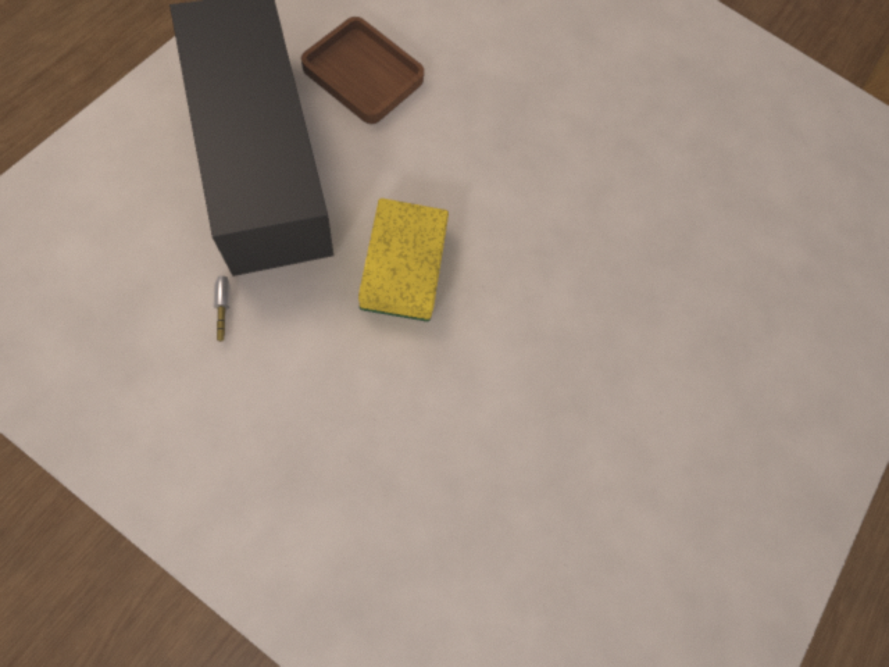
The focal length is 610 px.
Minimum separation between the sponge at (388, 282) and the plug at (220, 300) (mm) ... 108
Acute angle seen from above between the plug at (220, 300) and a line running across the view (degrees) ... 85
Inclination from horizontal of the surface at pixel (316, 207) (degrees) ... 0
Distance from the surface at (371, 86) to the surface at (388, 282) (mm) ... 227
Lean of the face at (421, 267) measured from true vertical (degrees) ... 90
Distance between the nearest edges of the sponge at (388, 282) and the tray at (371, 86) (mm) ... 100
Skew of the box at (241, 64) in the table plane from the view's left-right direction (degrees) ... 74
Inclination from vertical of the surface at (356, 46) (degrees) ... 90
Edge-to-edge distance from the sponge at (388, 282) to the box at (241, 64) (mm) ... 31
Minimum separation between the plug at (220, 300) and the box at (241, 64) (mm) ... 4
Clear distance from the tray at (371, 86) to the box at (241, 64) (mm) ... 14
